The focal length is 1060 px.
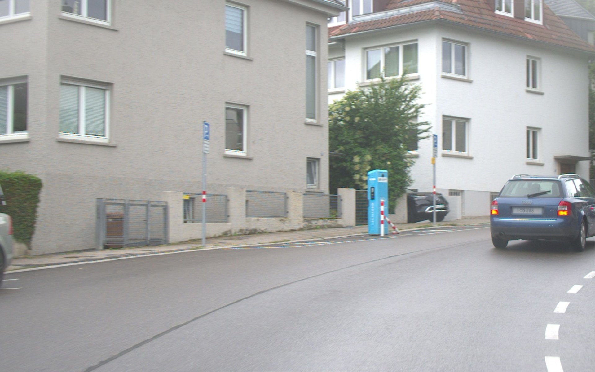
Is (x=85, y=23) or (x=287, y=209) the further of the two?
(x=287, y=209)

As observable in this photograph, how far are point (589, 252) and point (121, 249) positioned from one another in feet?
34.7

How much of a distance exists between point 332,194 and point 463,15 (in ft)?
35.7

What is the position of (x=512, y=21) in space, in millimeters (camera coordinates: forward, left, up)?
(43373, -8855, 6529)

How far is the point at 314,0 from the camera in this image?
1338 inches

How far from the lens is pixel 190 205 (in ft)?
91.4

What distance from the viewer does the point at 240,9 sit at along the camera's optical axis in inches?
1254

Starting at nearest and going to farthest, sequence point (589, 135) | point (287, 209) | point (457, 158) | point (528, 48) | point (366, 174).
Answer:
point (287, 209) → point (366, 174) → point (457, 158) → point (528, 48) → point (589, 135)

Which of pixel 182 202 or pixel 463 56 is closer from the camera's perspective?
pixel 182 202

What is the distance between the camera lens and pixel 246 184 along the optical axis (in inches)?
1240

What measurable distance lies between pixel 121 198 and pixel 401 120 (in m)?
12.3

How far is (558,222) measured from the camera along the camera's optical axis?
19044mm

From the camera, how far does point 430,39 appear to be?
40983mm

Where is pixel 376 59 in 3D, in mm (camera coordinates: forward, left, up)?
(43336, -3330, 4954)

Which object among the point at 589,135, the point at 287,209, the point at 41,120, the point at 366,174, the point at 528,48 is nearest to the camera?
the point at 41,120

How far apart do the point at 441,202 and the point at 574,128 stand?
1426cm

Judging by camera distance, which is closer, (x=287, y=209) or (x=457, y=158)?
(x=287, y=209)

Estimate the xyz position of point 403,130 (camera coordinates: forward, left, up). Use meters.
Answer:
(36.06, -3.66, 1.74)

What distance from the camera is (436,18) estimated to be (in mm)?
40250

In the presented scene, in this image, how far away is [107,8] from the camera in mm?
33491

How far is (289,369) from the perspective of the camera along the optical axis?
27.0ft

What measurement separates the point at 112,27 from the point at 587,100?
2654 cm

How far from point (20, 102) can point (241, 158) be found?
7094 millimetres
